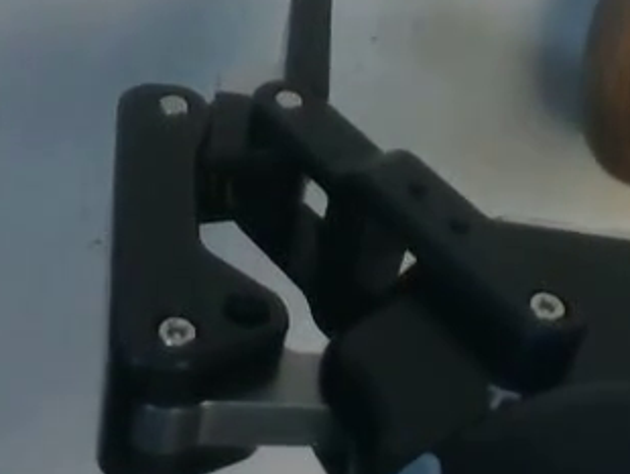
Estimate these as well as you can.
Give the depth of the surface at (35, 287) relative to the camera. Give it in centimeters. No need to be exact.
33 centimeters

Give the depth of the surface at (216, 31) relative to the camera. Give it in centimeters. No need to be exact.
29 centimeters

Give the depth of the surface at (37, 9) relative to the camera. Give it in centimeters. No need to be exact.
28 centimeters

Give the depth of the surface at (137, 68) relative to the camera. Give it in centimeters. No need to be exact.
29 centimeters

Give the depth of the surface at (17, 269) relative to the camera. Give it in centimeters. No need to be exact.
33 centimeters

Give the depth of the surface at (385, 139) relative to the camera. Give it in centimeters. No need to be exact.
30 centimeters

